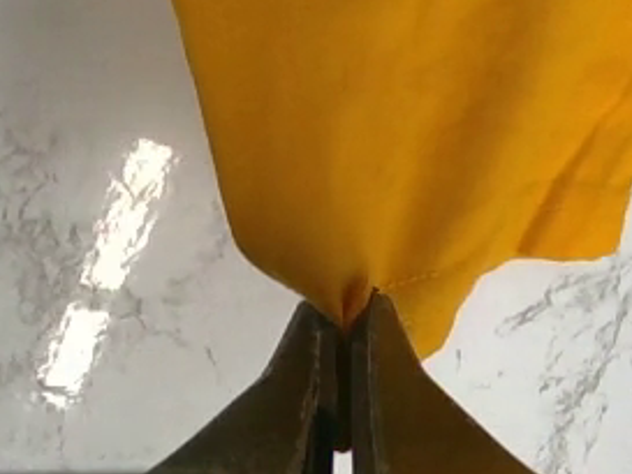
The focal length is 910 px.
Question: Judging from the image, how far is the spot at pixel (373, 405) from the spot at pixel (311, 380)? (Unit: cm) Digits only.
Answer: 1.0

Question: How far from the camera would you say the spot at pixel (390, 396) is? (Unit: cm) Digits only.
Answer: 9.9

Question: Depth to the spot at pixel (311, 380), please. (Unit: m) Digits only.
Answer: 0.104

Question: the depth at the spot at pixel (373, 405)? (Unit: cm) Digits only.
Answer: 9.6

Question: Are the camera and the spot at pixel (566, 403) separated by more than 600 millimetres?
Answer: no

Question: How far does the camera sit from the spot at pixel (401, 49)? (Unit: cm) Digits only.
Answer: 19.0

